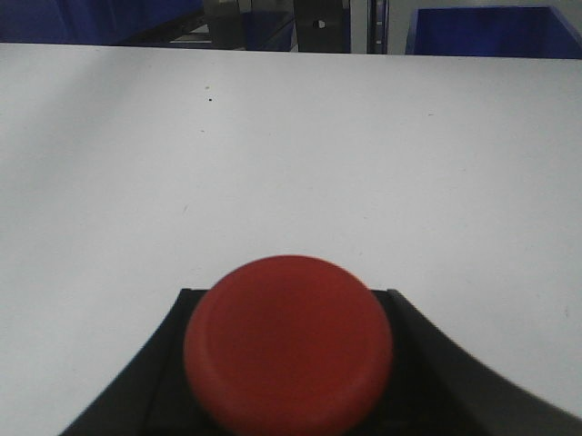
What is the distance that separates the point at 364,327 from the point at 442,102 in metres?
0.197

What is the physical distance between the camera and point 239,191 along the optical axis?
0.212 m

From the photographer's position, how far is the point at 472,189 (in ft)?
0.652

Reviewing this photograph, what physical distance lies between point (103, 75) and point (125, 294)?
0.196m

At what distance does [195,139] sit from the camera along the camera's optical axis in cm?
24.6

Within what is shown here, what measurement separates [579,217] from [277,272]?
147 millimetres

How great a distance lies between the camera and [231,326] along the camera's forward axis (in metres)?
0.085

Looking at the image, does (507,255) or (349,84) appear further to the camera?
(349,84)

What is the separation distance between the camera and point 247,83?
28.7 cm

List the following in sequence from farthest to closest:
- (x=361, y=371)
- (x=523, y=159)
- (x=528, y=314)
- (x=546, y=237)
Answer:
(x=523, y=159) → (x=546, y=237) → (x=528, y=314) → (x=361, y=371)

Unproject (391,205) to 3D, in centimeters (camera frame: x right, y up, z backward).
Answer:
(4.4, -0.1, -19.6)

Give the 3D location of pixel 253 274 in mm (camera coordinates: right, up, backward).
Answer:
(-8, -15, -95)

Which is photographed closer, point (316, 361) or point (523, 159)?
point (316, 361)

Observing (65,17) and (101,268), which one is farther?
(65,17)

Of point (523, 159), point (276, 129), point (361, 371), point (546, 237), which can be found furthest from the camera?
point (276, 129)

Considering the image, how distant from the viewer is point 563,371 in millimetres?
139

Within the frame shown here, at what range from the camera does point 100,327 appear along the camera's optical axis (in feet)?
0.538

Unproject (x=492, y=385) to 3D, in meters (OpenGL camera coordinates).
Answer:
(0.033, -0.029, -0.073)

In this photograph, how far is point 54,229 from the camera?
20.6 cm

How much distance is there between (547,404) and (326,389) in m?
0.034

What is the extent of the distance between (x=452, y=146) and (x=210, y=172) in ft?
0.392

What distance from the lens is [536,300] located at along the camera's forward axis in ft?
0.516
